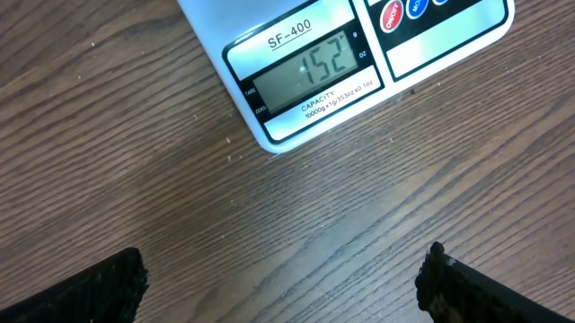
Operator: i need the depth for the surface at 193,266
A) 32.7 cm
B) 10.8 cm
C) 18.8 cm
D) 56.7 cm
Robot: C)
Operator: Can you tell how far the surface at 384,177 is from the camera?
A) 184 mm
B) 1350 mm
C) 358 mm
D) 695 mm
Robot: A)
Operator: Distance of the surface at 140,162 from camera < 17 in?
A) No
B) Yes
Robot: B)
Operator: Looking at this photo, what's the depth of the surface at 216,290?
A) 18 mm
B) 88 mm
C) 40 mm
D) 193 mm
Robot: D)
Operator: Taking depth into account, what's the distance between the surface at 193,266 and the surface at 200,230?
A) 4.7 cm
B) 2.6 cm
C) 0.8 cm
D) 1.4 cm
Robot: B)
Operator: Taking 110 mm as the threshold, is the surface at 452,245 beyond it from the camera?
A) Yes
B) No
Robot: A)
